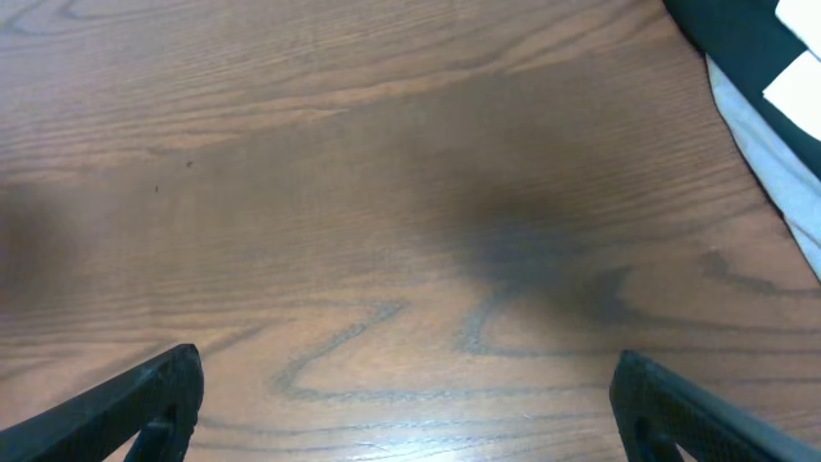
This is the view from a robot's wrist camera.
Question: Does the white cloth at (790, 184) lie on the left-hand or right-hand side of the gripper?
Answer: right

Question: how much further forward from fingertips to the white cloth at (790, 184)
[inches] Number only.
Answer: 7.2

